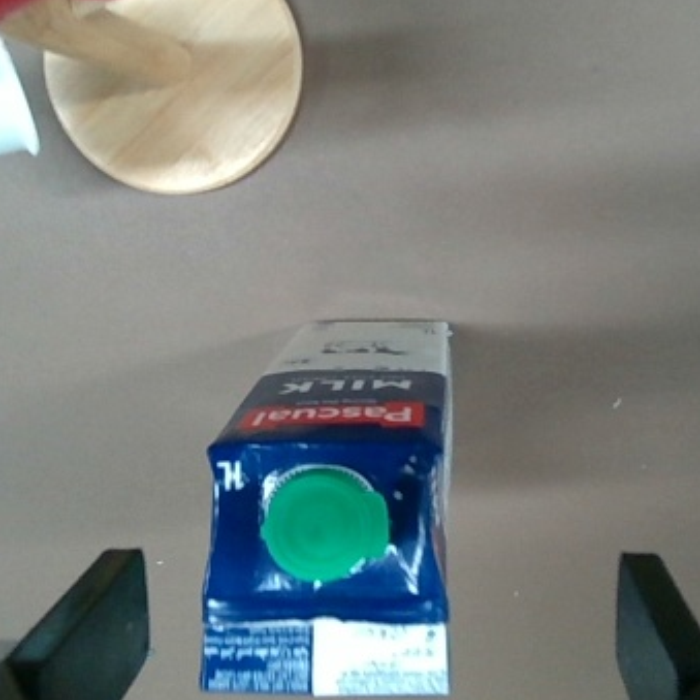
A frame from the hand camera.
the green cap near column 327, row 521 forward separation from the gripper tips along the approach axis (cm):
5.9
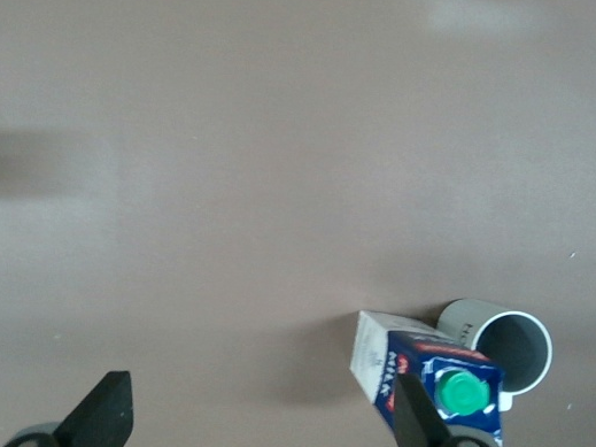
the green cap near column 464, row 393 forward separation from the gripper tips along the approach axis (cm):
15.2
